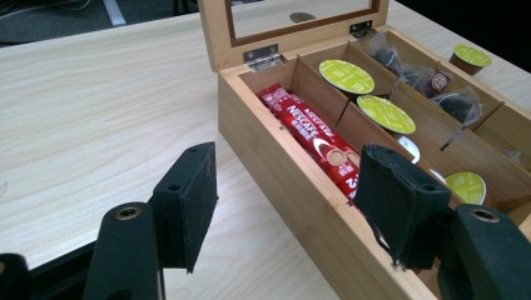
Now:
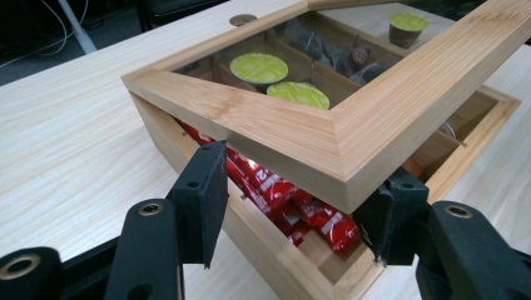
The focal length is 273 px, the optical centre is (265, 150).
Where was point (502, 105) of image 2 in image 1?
out of view
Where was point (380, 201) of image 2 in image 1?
on the gripper
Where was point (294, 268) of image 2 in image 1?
[406, 284]
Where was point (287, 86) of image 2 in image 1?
[374, 100]
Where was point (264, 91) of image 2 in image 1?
[355, 101]
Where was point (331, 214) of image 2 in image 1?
hidden
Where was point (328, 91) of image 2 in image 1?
[411, 113]
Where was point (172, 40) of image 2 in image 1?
hidden
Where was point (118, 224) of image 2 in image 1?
hidden
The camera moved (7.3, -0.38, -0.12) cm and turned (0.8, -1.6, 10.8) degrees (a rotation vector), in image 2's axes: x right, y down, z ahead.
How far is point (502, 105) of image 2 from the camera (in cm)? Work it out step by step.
Same point in image 1: out of view, so can't triangulate
Estimated depth ≈ 21.0 cm
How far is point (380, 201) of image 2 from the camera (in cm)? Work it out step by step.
Same point in image 1: it moves with the camera, so can't triangulate
Estimated depth ≈ 7.8 cm
